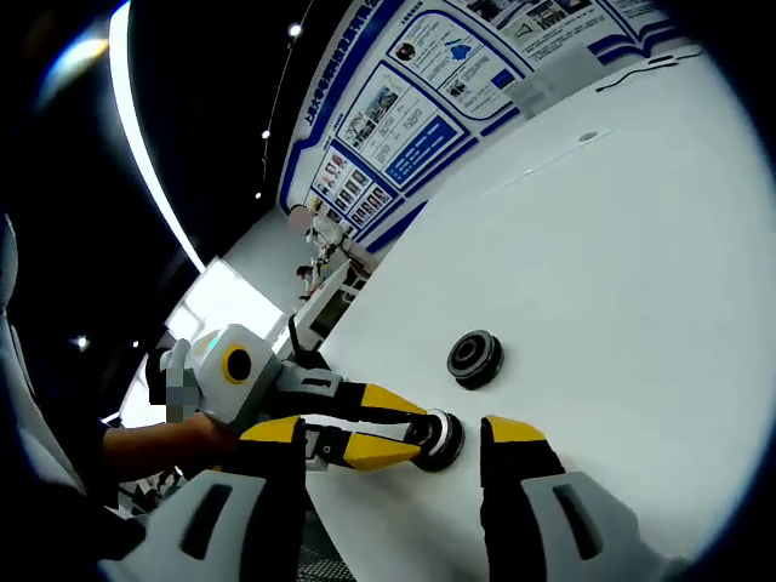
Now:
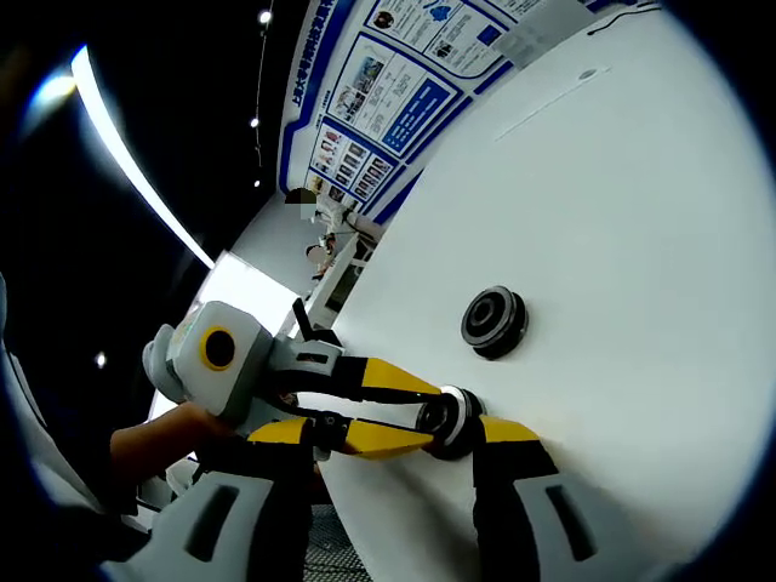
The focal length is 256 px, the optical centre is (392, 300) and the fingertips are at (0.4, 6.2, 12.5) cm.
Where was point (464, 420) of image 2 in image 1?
[445, 436]
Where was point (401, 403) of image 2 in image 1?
[392, 423]
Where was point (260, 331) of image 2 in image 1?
[272, 355]
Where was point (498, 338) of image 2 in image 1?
[477, 372]
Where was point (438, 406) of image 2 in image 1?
[424, 424]
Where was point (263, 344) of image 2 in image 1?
[274, 367]
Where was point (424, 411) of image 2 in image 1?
[412, 429]
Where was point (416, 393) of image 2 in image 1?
[406, 413]
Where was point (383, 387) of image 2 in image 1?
[379, 407]
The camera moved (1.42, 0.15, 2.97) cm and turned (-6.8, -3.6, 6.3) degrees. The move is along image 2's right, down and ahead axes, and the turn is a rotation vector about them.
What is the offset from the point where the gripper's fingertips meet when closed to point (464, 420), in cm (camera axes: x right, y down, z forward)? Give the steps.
Match in image 1: (445, 436)
Lens distortion: too large to triangulate
Estimated depth ≈ 11.5 cm
Right of the camera ≈ 3.6 cm
Down from the camera ≈ 6.0 cm
From the fingertips = (right, down, depth) - fingertips = (3.6, 6.0, 11.5) - (0.4, 6.2, 12.5) = (3.2, -0.2, -1.0) cm
If I closed now, would that point be between the fingertips? maybe
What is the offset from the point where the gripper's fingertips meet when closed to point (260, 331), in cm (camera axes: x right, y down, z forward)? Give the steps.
Match in image 1: (272, 355)
Lens distortion: too large to triangulate
Estimated depth ≈ 13.2 cm
Right of the camera ≈ -7.6 cm
Down from the camera ≈ 1.8 cm
From the fingertips = (right, down, depth) - fingertips = (-7.6, 1.8, 13.2) - (0.4, 6.2, 12.5) = (-8.0, -4.4, 0.7) cm
If I closed now, would that point be between the fingertips? no
